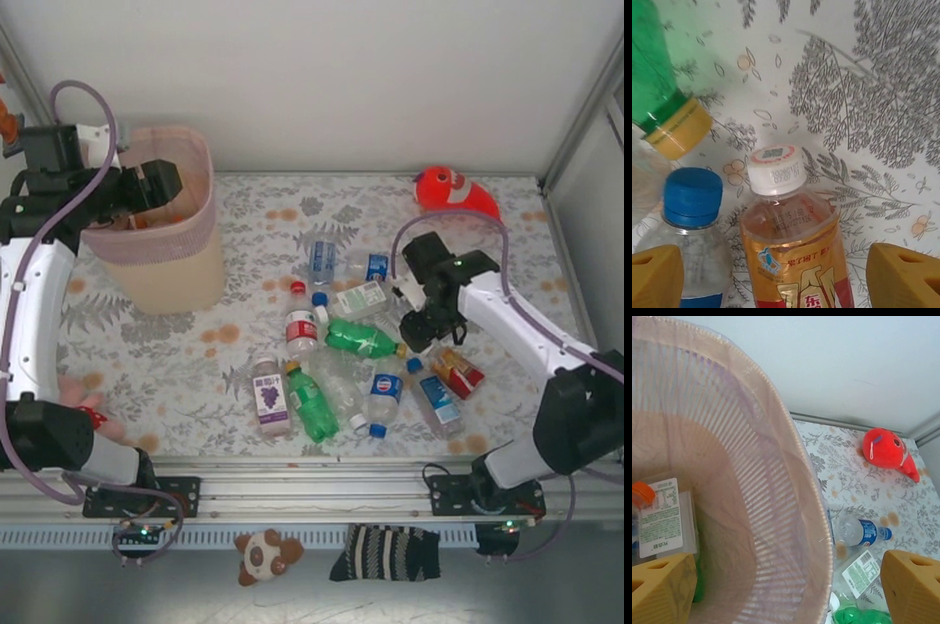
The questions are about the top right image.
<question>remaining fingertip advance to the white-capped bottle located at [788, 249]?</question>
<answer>Around 1.8 in</answer>
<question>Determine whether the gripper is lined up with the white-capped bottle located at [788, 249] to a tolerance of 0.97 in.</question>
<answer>No</answer>
